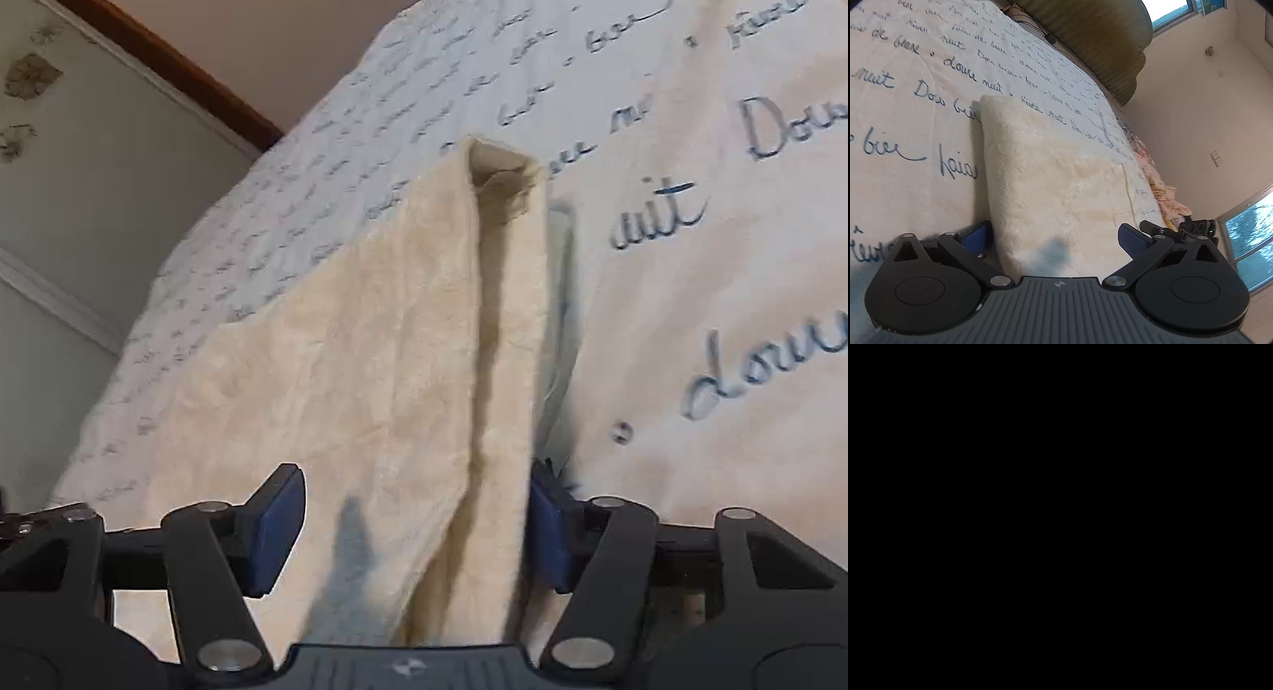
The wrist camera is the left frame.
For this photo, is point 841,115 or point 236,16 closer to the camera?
point 841,115
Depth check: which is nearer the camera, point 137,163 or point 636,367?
point 636,367
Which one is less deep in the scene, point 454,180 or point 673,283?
point 673,283
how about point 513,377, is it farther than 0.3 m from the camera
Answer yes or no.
no
